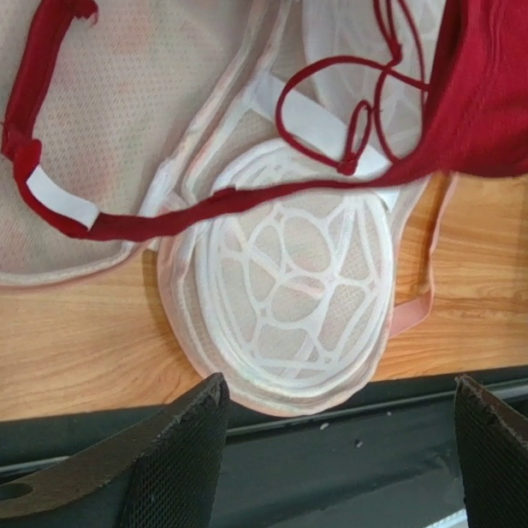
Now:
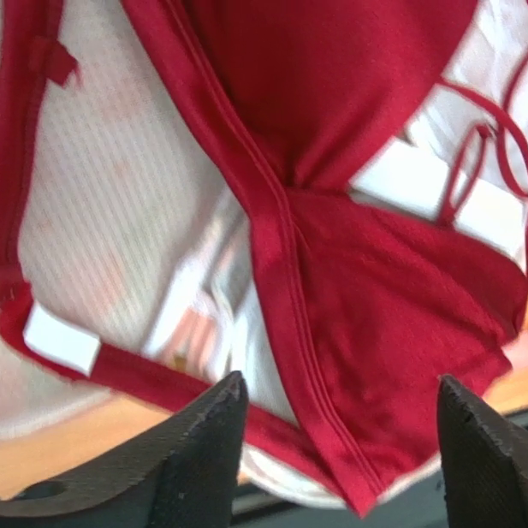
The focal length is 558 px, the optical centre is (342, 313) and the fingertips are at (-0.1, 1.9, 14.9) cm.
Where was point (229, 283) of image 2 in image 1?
[195, 188]
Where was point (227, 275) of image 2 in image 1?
[194, 181]
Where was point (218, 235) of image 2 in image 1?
[188, 150]
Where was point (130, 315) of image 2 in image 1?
[118, 202]
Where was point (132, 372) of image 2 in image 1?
[125, 236]
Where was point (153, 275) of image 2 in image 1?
[138, 174]
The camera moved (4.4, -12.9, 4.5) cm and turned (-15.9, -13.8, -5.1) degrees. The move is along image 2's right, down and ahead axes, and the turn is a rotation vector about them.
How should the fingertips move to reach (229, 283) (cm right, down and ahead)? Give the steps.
In image 1: (195, 188)
Lens distortion: small
With the camera's turn undone = (195, 188) rotated by (15.9, 13.8, 5.1) degrees = (345, 9)
Disparity in y = 9 - 283 = -274 px
Pixels from centre = 9 - 313 = -304 px
Depth = (focal length · move down - pixels from centre · move ahead) / disparity = (558 · (-12.9) - (-304) · 4.5) / (-274) = (-7198.2 - (-1368)) / (-274) = -5830.2 / (-274) = 21.3 cm
Right of the camera = (x - centre x) · depth / focal length = (229 - 342) · 21.3 / 558 = -4.3 cm
Down from the camera = (y - centre y) · depth / focal length = (283 - 313) · 21.3 / 558 = -1.1 cm
From the fingertips = (right, down, depth) - fingertips = (-4.3, -1.1, 21.3) - (-0.1, 1.9, 14.9) = (-4.2, -3.0, 6.4) cm
Between the fingers? no
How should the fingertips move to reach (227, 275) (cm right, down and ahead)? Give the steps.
In image 1: (194, 181)
Lens distortion: small
With the camera's turn undone = (194, 181) rotated by (15.9, 13.8, 5.1) degrees = (344, 0)
Disparity in y = 0 - 275 = -275 px
Pixels from centre = 0 - 313 = -313 px
Depth = (focal length · move down - pixels from centre · move ahead) / disparity = (558 · (-12.9) - (-313) · 4.5) / (-275) = (-7198.2 - (-1408.5)) / (-275) = -5789.7 / (-275) = 21.1 cm
Right of the camera = (x - centre x) · depth / focal length = (227 - 342) · 21.1 / 558 = -4.3 cm
Down from the camera = (y - centre y) · depth / focal length = (275 - 313) · 21.1 / 558 = -1.4 cm
From the fingertips = (right, down, depth) - fingertips = (-4.3, -1.4, 21.1) - (-0.1, 1.9, 14.9) = (-4.2, -3.3, 6.2) cm
Between the fingers? no
